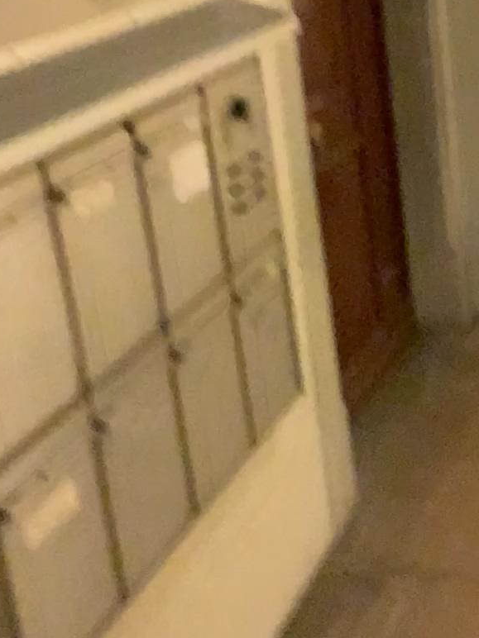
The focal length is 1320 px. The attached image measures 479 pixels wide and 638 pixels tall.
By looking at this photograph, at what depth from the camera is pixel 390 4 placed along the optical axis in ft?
15.0

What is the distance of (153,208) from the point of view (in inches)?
92.4

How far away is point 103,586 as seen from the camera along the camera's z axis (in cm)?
224

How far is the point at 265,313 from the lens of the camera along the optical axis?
2881mm

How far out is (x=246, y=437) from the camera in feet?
9.31

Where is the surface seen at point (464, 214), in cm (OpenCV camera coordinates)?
(81, -38, 472)

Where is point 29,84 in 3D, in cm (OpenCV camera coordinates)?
(-31, -35, 197)

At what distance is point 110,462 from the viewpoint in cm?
223

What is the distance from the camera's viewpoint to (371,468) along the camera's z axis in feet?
12.8

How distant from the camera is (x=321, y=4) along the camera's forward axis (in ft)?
13.5

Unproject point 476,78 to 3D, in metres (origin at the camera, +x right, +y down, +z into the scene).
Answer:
(0.84, -0.86, 4.63)

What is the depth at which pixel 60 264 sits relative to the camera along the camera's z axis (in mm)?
2063
